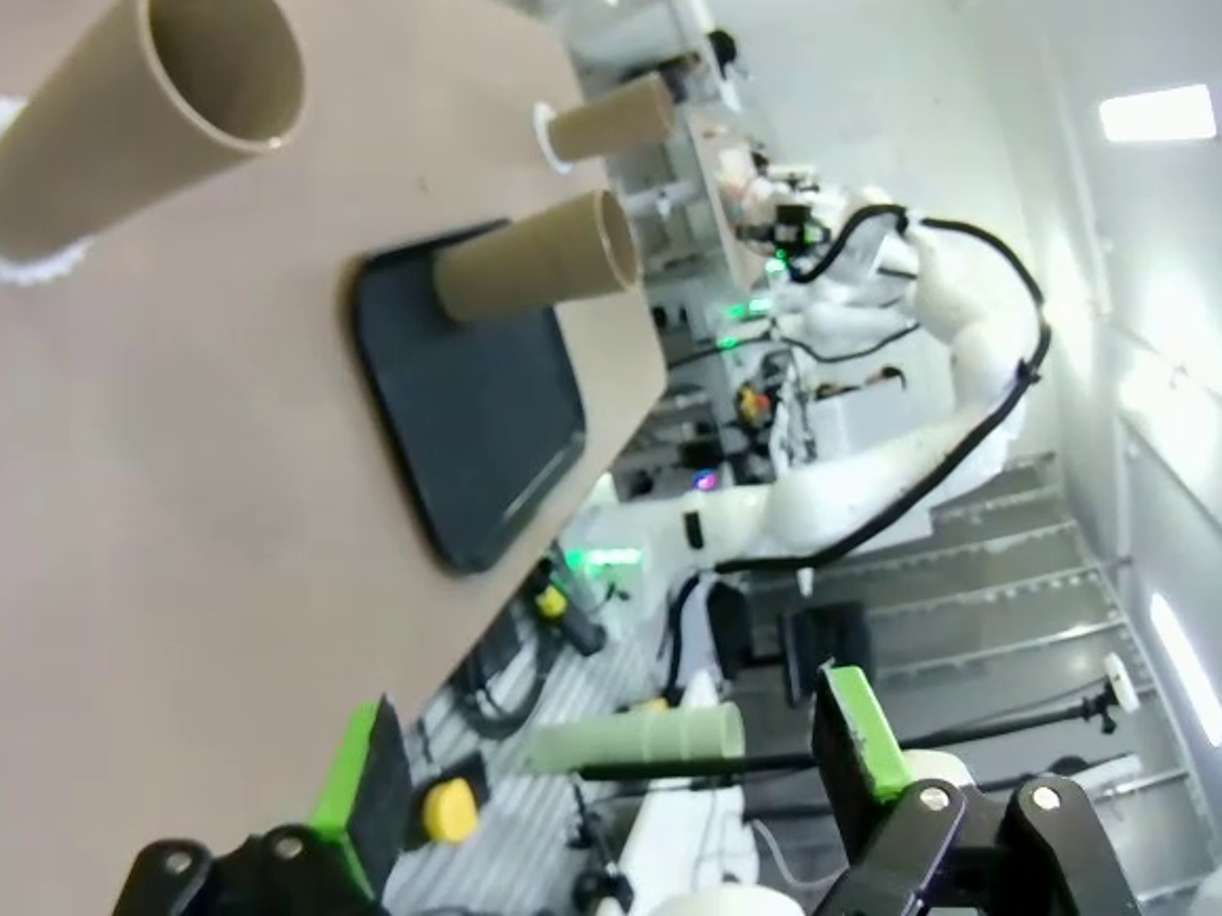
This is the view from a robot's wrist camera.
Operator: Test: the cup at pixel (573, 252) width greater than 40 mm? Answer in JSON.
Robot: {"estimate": true}
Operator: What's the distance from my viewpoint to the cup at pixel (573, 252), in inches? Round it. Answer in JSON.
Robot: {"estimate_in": 22}
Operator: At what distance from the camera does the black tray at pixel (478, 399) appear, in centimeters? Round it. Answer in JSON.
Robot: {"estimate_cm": 66}
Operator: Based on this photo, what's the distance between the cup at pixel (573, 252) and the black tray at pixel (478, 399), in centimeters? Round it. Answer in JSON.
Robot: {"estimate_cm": 16}
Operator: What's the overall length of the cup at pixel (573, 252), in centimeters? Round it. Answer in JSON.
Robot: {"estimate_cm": 17}
